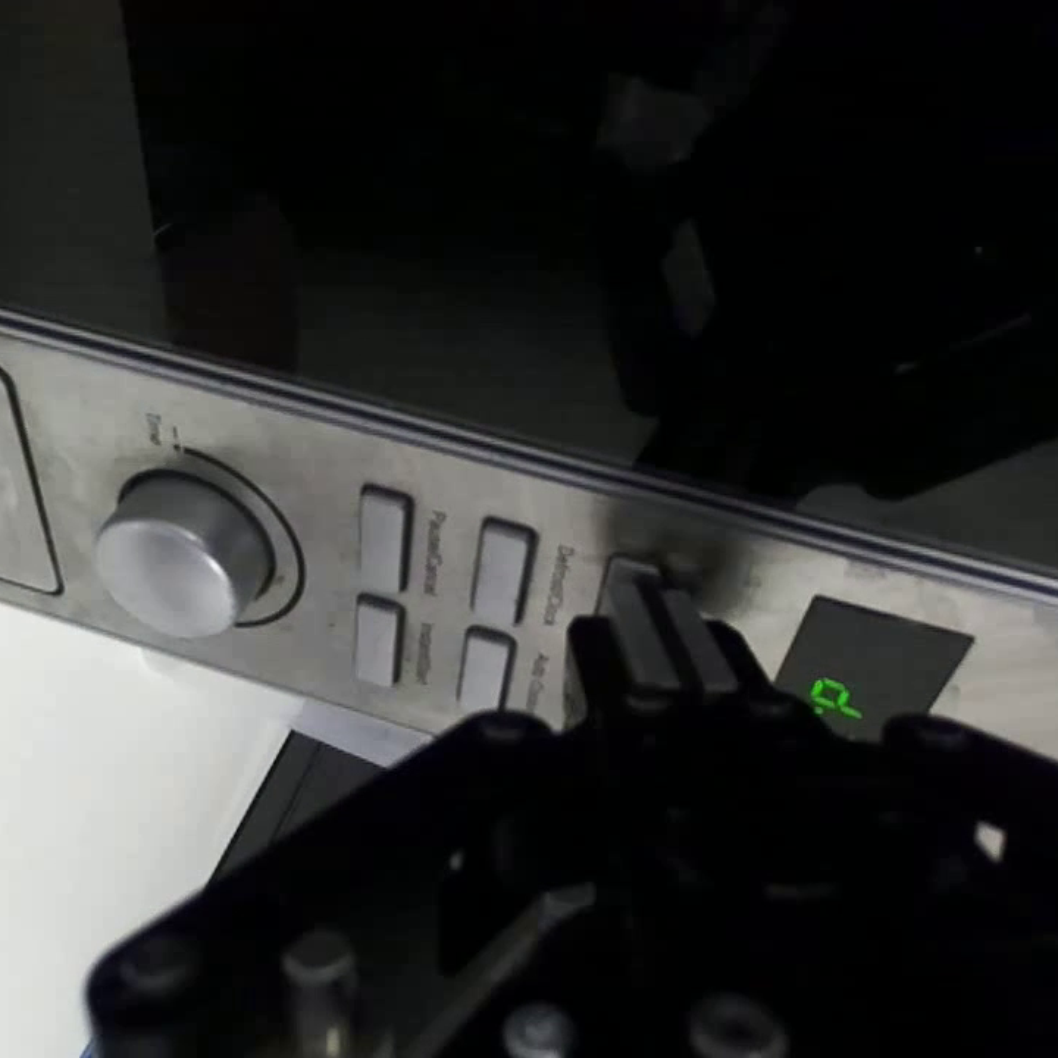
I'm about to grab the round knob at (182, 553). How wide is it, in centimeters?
2.8 centimetres.
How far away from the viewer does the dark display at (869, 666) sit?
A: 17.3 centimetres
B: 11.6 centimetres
A
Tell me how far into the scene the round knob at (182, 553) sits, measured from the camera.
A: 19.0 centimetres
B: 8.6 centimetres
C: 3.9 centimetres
A
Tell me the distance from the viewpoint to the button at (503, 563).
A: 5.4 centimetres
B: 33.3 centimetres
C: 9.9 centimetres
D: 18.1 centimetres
D
